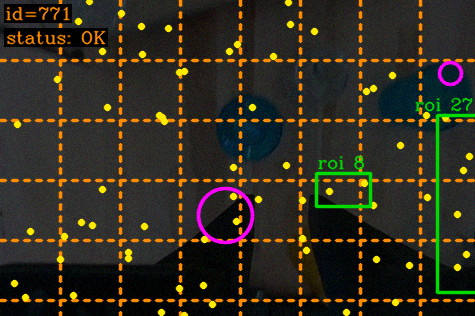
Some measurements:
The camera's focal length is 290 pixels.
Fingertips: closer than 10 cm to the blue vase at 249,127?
No
